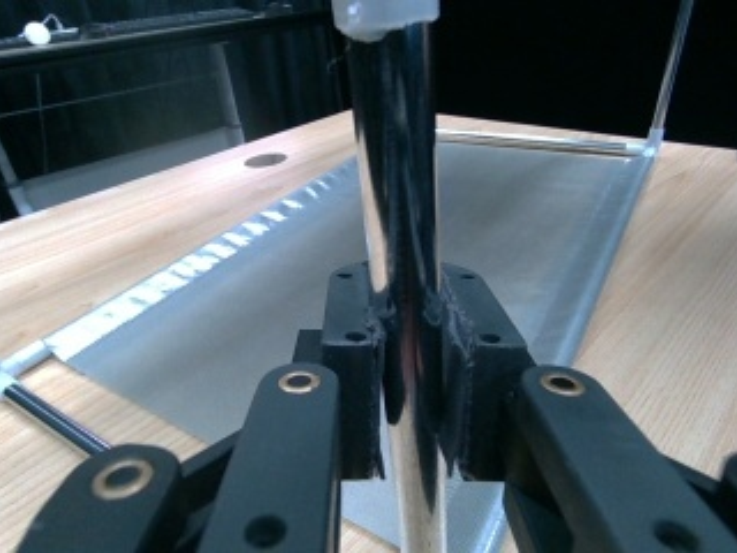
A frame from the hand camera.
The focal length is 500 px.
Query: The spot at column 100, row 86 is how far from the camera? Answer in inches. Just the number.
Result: 63.5
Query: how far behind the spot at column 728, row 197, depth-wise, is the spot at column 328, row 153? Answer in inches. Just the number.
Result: 7.6
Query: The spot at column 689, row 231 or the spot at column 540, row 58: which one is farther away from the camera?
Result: spot at column 540, row 58
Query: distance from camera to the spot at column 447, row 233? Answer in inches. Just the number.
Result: 15.1
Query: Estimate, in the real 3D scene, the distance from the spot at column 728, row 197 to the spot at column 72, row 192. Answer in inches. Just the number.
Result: 68.5
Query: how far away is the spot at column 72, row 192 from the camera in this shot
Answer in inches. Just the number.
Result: 62.7
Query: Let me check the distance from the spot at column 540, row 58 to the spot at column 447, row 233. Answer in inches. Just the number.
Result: 30.1
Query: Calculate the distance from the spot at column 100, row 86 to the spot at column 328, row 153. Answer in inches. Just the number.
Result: 55.4
